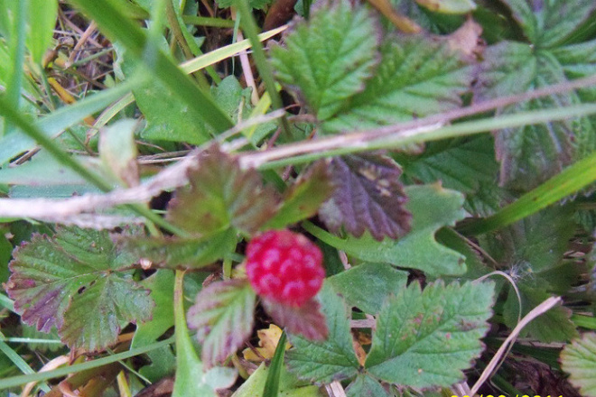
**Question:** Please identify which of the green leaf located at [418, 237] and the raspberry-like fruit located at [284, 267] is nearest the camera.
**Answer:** raspberry-like fruit

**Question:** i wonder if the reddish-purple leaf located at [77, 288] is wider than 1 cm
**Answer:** yes

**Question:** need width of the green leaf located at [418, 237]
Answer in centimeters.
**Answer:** 1.7

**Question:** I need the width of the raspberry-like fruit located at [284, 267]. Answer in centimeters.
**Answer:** 1.3

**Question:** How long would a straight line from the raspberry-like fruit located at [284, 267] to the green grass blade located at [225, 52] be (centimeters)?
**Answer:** 6.9

